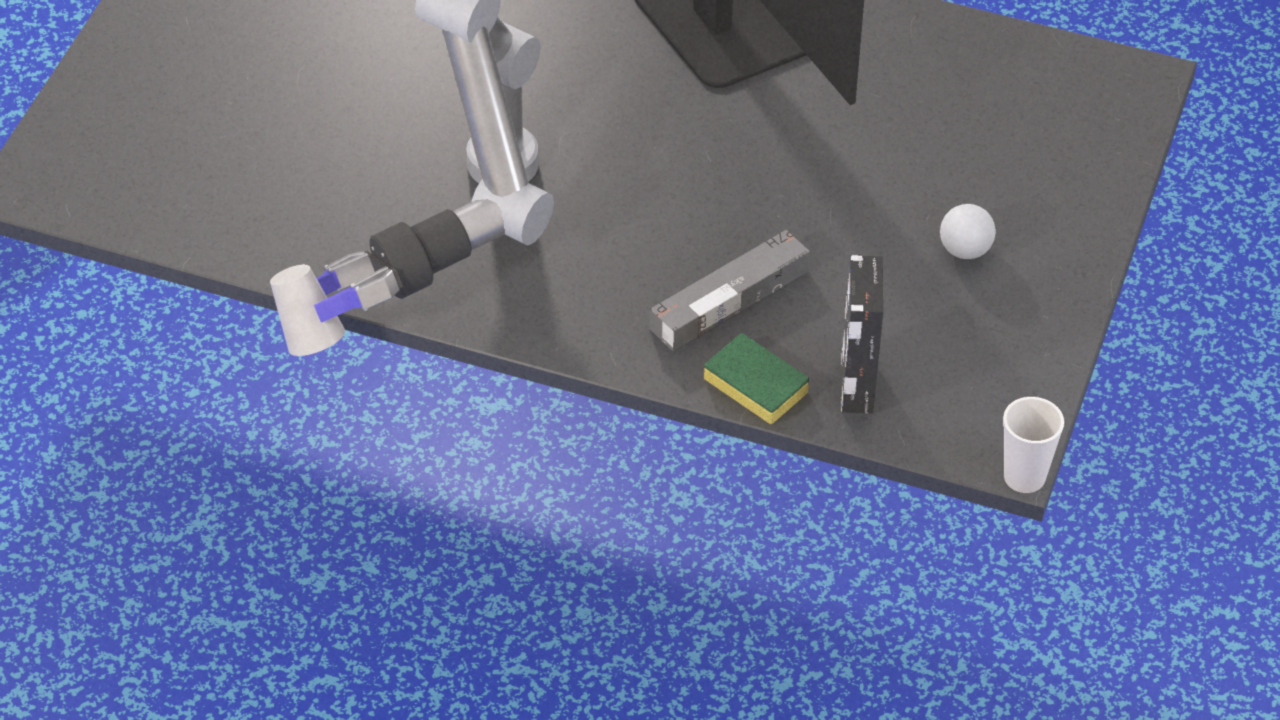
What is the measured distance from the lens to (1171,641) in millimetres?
4589

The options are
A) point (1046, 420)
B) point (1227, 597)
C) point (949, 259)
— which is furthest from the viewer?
point (1227, 597)

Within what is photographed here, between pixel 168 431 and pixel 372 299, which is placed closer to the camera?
pixel 372 299

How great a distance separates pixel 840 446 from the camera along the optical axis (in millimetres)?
3837

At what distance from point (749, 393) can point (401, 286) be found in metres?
0.42

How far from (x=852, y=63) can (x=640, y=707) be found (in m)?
1.01

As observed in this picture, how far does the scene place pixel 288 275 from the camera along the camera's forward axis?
3.81 metres

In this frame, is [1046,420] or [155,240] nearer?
[1046,420]

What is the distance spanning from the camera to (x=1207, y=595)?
182.74 inches

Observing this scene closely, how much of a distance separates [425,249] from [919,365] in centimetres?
60.0

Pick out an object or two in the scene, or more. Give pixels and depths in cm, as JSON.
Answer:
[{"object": "cup", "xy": [1030, 442], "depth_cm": 371.1}]

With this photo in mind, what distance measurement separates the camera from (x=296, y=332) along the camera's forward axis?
381.1cm

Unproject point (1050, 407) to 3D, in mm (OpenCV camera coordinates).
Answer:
(465, 54, 3750)

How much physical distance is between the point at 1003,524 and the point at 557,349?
1.03 metres

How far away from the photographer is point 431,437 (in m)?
4.81

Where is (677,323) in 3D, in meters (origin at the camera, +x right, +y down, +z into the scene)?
(0.044, -0.043, 3.909)

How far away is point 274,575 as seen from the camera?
4.65m

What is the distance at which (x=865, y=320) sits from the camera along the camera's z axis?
147.46 inches
